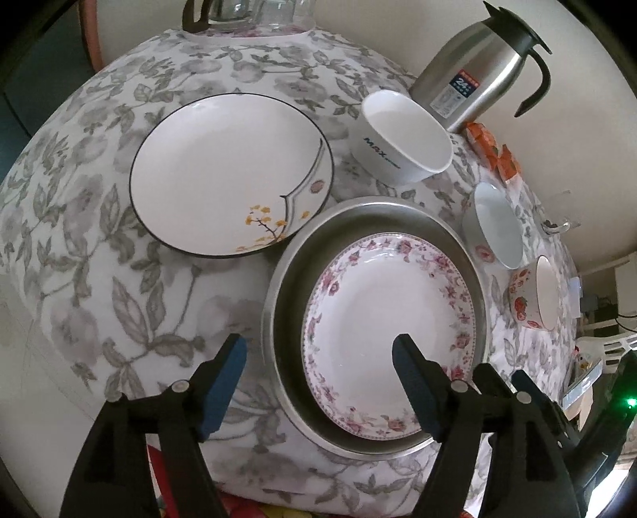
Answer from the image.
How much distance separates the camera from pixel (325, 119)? Roughly 10.0 inches.
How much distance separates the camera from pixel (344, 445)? Roughly 6.1 inches.
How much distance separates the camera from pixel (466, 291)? Roughly 8.5 inches.
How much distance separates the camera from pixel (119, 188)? Roughly 6.7 inches.
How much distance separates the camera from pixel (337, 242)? Roughly 7.8 inches.
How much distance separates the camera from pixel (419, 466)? Roughly 7.7 inches.
